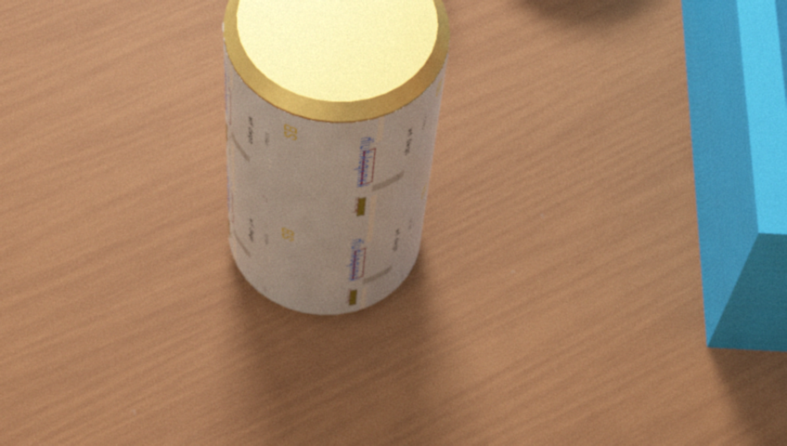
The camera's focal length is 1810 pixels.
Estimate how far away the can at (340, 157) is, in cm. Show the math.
Physical span ≈ 6.4 cm
Endpoints: (226, 157), (432, 157)
Span in the image = 432 - 226 = 206 px
Distance from the camera = focal length * physical span / span in the image = 1810 * 6.4 / 206 = 56.2 cm
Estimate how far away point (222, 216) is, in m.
0.628
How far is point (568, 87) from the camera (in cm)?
66.7
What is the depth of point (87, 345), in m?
0.599
